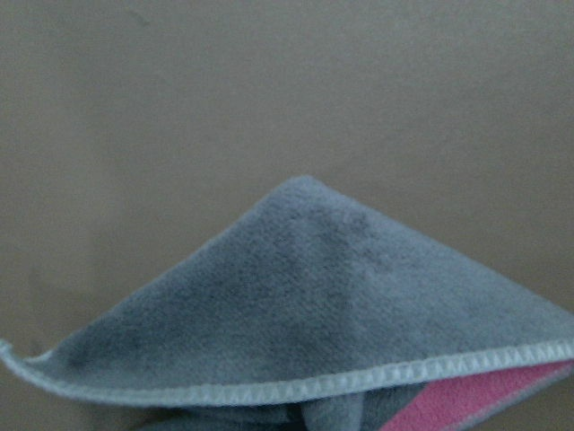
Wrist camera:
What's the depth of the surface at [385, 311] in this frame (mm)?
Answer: 142 millimetres
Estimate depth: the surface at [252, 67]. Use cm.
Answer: 14.6 centimetres
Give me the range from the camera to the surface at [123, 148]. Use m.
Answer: 0.155 metres
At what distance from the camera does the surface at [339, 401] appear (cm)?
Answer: 13.7 centimetres
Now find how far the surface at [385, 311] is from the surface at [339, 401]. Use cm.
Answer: 3.3 centimetres
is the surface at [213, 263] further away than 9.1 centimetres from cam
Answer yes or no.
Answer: Yes
